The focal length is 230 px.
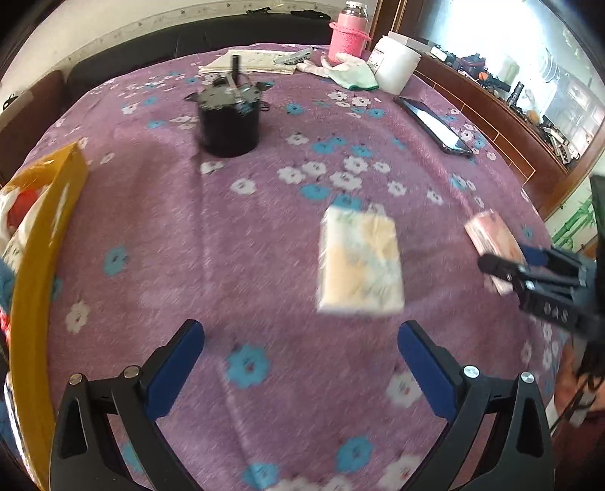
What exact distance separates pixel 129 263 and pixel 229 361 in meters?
0.095

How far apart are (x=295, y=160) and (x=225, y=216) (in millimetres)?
84

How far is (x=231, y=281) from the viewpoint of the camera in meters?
0.132

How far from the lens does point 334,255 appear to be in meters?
0.127

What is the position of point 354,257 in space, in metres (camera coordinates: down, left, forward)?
(0.002, -0.030, 0.128)

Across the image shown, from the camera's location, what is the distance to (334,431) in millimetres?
96

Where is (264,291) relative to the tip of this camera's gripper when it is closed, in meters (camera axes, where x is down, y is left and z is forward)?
(-0.014, 0.021, 0.001)

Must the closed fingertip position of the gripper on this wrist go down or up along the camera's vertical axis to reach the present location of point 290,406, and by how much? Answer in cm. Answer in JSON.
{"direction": "down", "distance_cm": 4.4}

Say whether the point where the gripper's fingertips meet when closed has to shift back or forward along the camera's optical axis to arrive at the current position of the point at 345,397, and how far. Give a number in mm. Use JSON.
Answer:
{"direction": "back", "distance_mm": 25}

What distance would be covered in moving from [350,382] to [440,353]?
0.055 metres

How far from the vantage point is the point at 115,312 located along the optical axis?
0.108 metres

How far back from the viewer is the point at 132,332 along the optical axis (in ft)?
0.346

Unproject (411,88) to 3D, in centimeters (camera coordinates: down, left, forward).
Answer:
(-34.7, -23.0, 35.2)

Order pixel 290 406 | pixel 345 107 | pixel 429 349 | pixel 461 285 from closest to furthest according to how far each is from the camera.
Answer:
1. pixel 429 349
2. pixel 290 406
3. pixel 461 285
4. pixel 345 107

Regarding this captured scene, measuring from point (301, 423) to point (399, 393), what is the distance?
0.058 metres

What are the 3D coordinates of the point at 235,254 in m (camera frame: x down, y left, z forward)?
(0.000, 0.041, 0.141)

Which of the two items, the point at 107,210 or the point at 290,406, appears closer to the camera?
the point at 290,406

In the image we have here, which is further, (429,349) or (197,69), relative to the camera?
(197,69)

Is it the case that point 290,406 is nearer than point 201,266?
Yes

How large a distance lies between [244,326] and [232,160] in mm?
141

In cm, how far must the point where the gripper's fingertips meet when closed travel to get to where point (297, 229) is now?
5.8

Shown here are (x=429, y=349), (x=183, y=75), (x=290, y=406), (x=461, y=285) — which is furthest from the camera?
(x=183, y=75)

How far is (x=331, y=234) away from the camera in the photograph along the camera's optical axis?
13.4 cm

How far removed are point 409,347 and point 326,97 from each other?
331 mm

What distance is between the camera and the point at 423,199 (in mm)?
193

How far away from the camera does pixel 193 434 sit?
8.4cm

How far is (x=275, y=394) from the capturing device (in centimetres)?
10.3
